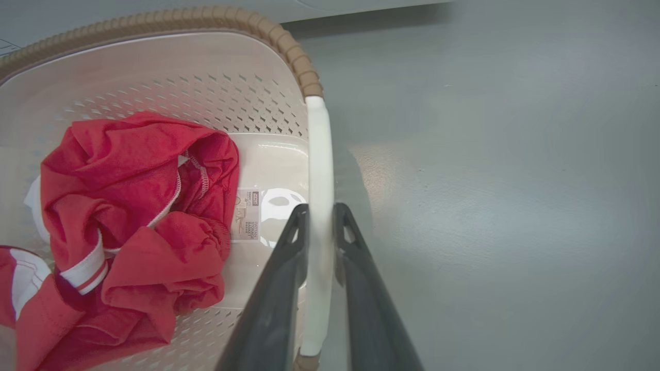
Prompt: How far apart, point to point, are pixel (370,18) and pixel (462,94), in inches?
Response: The real-world distance between pixel (370,18) and pixel (462,94) is approximately 4.5 in.

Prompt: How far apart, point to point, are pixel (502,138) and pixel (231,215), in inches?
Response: The real-world distance between pixel (502,138) and pixel (231,215) is approximately 10.0 in.

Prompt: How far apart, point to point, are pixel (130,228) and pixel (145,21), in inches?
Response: The real-world distance between pixel (130,228) and pixel (145,21) is approximately 5.9 in.

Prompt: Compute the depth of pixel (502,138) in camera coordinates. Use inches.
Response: Relative to the camera, pixel (502,138) sits at a depth of 7.9 in.

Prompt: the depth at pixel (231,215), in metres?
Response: Relative to the camera, pixel (231,215) sits at a depth of 0.260 m.

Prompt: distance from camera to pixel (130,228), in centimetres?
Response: Relative to the camera, pixel (130,228) sits at a depth of 20.1 cm.

